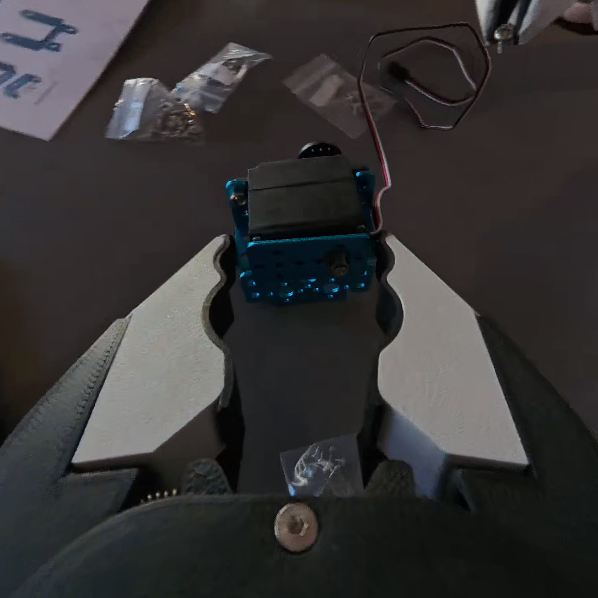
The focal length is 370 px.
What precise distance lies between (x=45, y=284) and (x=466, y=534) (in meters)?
0.202

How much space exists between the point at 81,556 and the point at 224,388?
0.032 meters

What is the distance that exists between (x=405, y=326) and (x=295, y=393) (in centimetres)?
8.9

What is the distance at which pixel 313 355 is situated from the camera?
0.565 ft

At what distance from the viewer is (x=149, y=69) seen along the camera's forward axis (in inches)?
9.31

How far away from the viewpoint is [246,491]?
0.155m

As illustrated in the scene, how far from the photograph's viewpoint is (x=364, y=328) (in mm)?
176

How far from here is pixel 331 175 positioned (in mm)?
135

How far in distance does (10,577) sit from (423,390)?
0.069m

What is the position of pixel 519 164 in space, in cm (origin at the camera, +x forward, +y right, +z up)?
(20.7, 13.0, 8.0)

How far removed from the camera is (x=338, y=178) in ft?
0.440

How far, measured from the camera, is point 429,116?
0.724 ft

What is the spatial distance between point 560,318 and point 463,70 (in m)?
0.175

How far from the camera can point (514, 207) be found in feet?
0.650

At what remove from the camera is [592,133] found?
215 mm

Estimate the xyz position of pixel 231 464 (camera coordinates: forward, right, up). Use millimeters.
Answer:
(157, -27, -67)

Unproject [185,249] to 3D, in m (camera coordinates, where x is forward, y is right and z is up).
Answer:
(0.191, -0.058, 0.027)

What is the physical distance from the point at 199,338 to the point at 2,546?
0.147 feet
